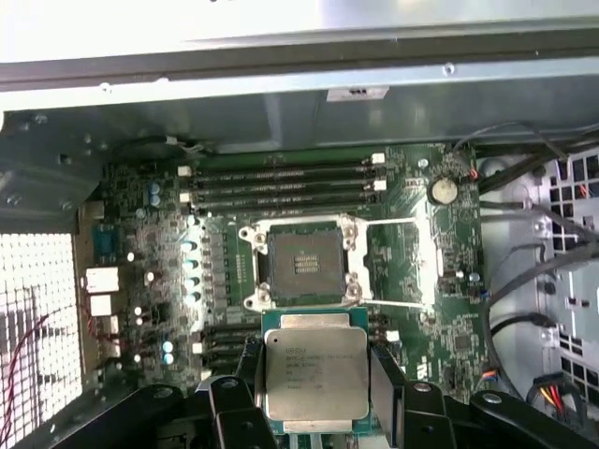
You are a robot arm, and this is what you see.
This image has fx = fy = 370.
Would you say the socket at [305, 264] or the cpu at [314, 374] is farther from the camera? The socket
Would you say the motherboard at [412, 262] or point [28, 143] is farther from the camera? The motherboard at [412, 262]
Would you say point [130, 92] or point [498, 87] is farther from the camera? Point [498, 87]
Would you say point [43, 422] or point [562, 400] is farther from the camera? Point [562, 400]
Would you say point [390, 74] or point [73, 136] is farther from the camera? Point [73, 136]
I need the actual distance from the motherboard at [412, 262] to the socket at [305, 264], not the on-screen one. 8.7cm
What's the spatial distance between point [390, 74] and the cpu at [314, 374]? 12.6cm
